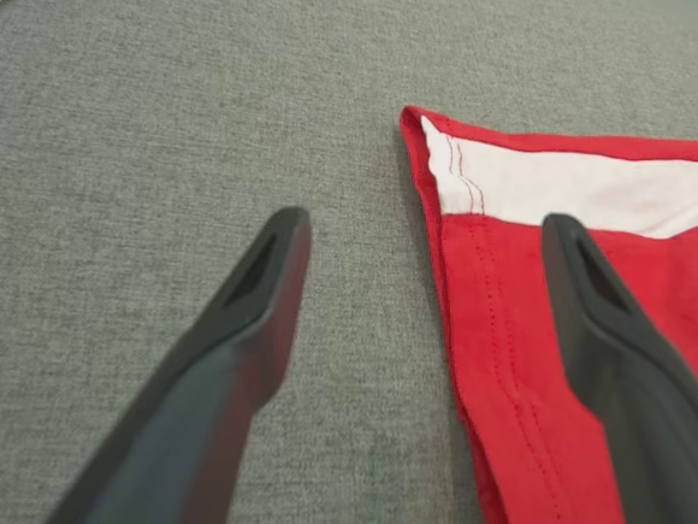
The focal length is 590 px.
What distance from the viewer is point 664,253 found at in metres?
0.212

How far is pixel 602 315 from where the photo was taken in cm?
8.4

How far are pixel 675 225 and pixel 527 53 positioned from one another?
0.355 ft

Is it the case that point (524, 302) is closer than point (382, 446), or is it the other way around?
point (382, 446)

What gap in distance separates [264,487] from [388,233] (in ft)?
0.271

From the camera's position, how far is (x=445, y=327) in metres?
0.175

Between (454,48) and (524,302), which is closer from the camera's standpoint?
(524,302)

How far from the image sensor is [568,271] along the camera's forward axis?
3.67 inches

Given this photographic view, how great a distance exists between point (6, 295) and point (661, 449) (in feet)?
0.484

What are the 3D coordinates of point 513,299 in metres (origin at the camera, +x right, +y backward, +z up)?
(0.051, -0.179, -0.012)

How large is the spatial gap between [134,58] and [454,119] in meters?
0.118

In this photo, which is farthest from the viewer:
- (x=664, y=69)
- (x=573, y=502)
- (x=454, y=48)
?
(x=664, y=69)

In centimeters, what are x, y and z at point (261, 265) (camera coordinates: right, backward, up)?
(-1.4, -9.6, 0.0)

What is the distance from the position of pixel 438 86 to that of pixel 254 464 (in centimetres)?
16.1

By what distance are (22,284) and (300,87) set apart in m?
0.112

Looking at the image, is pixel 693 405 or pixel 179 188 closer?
pixel 693 405

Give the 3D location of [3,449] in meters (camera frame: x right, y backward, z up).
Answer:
(-0.074, -0.136, -0.040)

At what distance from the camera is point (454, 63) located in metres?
0.247

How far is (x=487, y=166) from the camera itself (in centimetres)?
20.7

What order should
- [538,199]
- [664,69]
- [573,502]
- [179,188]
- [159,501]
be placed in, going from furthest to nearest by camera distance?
1. [664,69]
2. [538,199]
3. [179,188]
4. [573,502]
5. [159,501]

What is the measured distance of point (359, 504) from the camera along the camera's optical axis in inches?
5.82

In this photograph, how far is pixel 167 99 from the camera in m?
0.195

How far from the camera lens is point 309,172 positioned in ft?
0.636
